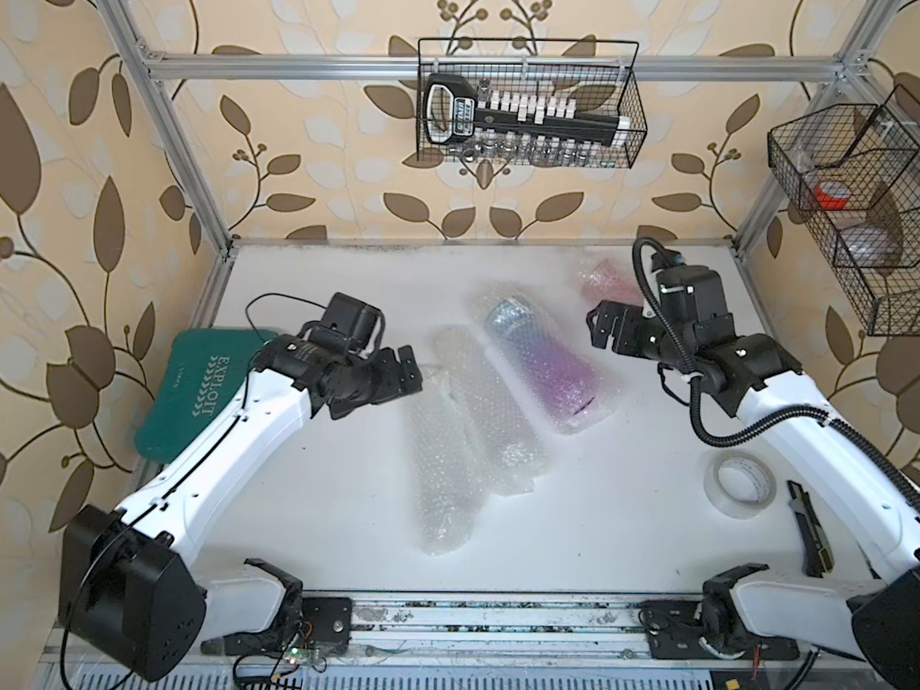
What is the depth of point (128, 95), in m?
0.940
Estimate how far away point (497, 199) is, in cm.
117.9
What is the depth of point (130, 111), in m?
0.944
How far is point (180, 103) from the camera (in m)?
1.011
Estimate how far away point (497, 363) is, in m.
1.018
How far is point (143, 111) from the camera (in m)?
0.984
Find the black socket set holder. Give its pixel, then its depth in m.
(455, 113), 0.861 m
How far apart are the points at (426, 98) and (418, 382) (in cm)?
43.7
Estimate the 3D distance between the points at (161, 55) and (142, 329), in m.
0.474
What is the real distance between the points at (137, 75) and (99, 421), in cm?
58.3
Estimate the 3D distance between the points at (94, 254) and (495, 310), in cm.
65.8
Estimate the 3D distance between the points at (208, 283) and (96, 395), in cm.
42.1
